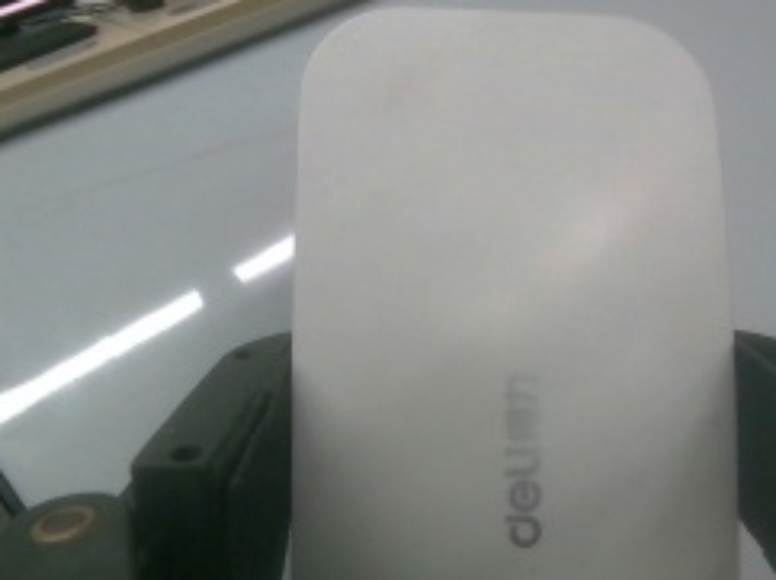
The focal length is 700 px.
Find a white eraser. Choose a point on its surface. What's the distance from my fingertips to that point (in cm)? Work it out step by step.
Where the fingertips would meet: at (509, 376), depth ≈ 11.2 cm
White eraser: at (514, 562), depth ≈ 8.7 cm
Forward = object depth - fingertip depth = 8.7 - 11.2 = -2.5 cm
Right of the fingertips ≈ -0.2 cm
Down from the fingertips ≈ 2.2 cm
Total distance = sqrt(forward^2 + right^2 + down^2) = sqrt((-2.5)^2 + (-0.2)^2 + 2.2^2) = 3.3 cm
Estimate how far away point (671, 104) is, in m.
0.099
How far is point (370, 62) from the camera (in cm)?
9.9
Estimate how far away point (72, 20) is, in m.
1.350
